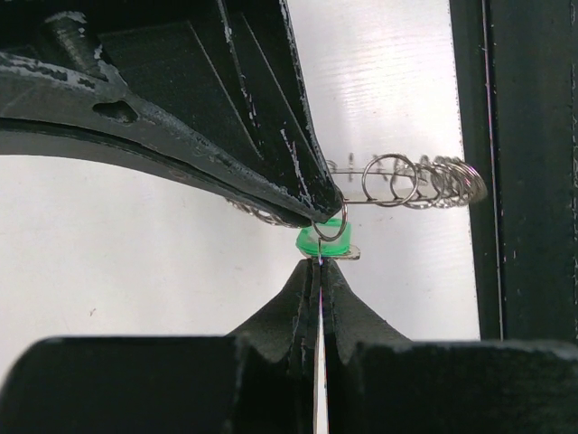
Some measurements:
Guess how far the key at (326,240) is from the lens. Roughly 15.8 centimeters
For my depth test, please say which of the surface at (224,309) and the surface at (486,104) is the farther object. The surface at (224,309)
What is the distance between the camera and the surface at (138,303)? Roughly 44.4 centimeters
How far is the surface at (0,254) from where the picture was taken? Roughly 47.0 centimeters
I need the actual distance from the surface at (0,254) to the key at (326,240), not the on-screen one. Roughly 46.1 centimeters
